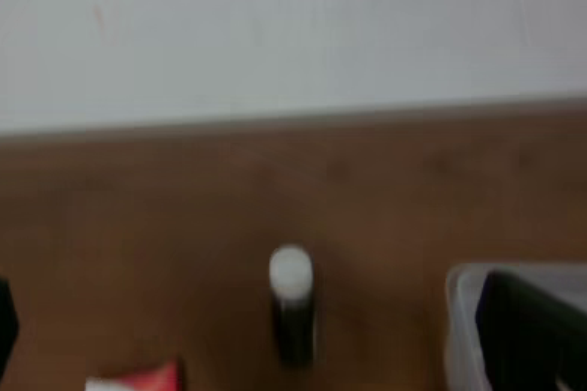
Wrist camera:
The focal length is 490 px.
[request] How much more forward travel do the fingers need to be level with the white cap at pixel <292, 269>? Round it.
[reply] The white cap at pixel <292, 269> is 19 centimetres ahead.
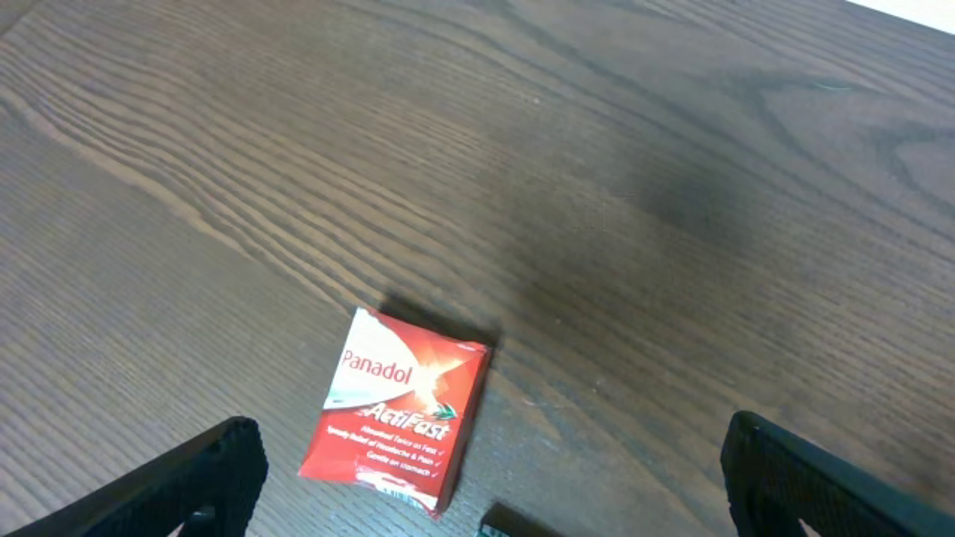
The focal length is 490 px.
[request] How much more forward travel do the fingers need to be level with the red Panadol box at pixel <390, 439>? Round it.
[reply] The red Panadol box at pixel <390, 439> is 10 centimetres ahead.
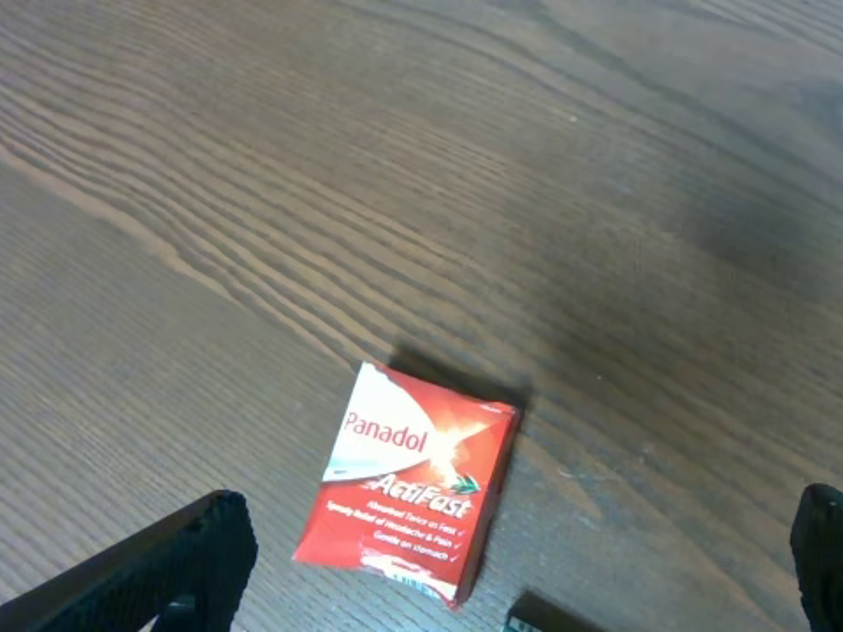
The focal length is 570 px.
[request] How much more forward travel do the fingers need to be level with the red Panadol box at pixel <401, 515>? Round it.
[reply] The red Panadol box at pixel <401, 515> is 10 centimetres ahead.
